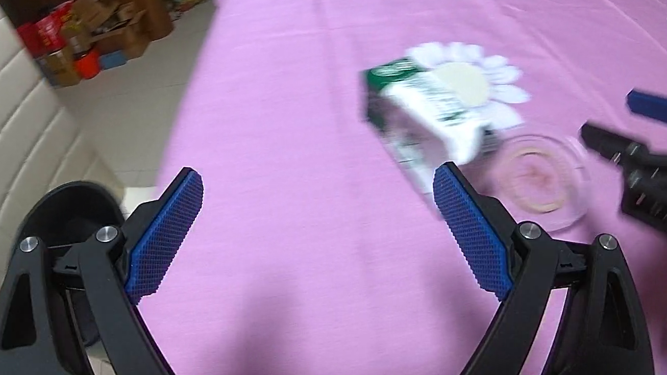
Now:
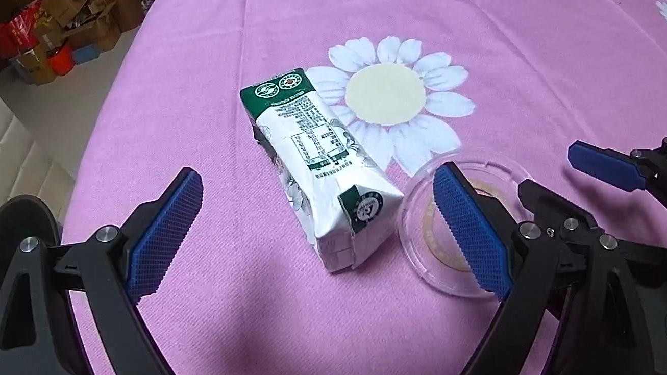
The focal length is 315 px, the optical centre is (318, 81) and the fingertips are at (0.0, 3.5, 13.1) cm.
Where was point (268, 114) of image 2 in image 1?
[393, 87]
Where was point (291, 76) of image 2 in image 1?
[401, 62]
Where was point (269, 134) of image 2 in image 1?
[404, 100]
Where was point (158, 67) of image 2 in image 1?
[248, 59]
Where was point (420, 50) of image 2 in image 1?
[481, 53]
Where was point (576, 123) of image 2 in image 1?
[605, 111]
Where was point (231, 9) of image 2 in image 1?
[310, 14]
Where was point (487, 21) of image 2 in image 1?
[529, 32]
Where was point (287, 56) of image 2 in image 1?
[373, 54]
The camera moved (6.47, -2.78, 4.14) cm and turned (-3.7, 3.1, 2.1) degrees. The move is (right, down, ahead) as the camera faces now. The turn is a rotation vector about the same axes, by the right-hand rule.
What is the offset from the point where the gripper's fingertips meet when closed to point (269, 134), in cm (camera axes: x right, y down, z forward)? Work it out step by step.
Same point in image 1: (404, 100)
Lens distortion: small
With the camera's turn undone = (404, 100) rotated by (3.7, -3.1, -2.1) degrees = (386, 77)
Parallax in x = 386 - 269 = 117 px
Pixels from centre = 386 - 318 = 68 px
Depth = (focal length * move right - pixels from centre * move ahead) / parallax = (315 * 6.47 - 68 * 4.14) / 117 = (2038.05 - 281.52) / 117 = 1756.53 / 117 = 15.0 cm
Right of the camera = (x - centre x) * depth / focal length = (269 - 318) * 15.0 / 315 = -2.3 cm
Down from the camera = (y - centre y) * depth / focal length = (134 - 81) * 15.0 / 315 = 2.5 cm
From the fingertips = (right, down, depth) - fingertips = (-2.3, 2.5, 15.0) - (0.0, 3.5, 13.1) = (-2.3, -1.0, 1.9) cm
Would closing now pinch that exact spot? no
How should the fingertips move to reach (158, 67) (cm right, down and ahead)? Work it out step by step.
Same point in image 1: (248, 59)
Lens distortion: too large to triangulate
Depth by eye ≈ 28.5 cm
Right of the camera ≈ -16.0 cm
Down from the camera ≈ -1.4 cm
From the fingertips = (right, down, depth) - fingertips = (-16.0, -1.4, 28.5) - (0.0, 3.5, 13.1) = (-16.0, -4.9, 15.4) cm
Would closing now pinch that exact spot? no
